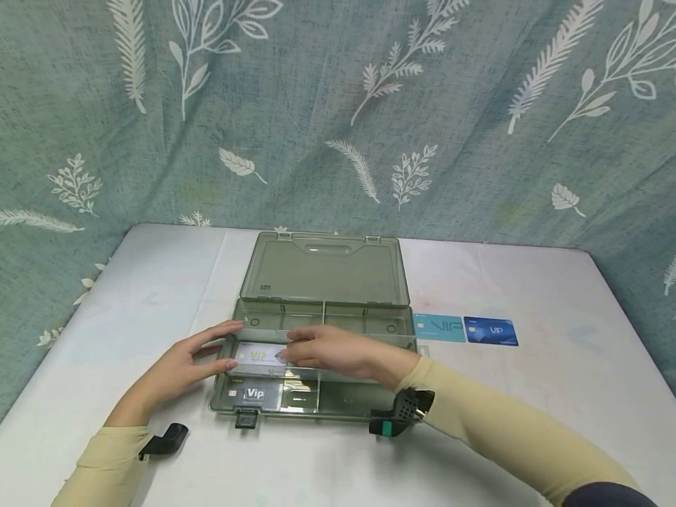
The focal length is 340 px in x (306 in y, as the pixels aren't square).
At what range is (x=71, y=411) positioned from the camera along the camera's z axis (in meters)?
0.49

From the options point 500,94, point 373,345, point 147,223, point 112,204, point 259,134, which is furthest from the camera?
point 147,223

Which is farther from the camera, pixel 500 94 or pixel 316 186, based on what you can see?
pixel 316 186

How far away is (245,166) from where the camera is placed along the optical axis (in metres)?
0.63

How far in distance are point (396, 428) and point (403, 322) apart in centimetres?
26.3

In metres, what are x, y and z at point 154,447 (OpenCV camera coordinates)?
(-0.231, 0.272, 0.422)

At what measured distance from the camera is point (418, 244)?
0.74 metres

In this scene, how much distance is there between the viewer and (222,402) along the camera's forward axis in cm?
50.1

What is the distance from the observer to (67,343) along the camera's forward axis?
557 millimetres

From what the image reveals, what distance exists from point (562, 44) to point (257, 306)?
626 mm

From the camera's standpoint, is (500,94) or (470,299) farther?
(470,299)

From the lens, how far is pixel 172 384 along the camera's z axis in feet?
1.46

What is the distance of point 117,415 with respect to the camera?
41.0 cm

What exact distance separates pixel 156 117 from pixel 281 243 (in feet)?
1.09

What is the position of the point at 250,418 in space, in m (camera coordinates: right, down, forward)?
(-0.118, 0.248, 0.456)

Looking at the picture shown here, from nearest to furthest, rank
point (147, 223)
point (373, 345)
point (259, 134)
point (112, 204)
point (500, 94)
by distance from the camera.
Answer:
point (373, 345), point (500, 94), point (259, 134), point (112, 204), point (147, 223)

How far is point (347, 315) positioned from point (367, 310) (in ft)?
0.14

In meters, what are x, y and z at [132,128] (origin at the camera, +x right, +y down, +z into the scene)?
(-0.326, -0.220, 0.527)

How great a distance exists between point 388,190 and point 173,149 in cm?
39.6

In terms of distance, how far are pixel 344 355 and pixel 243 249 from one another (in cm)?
39.6

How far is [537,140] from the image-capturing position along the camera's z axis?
574 millimetres

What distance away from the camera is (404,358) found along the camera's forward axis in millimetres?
397
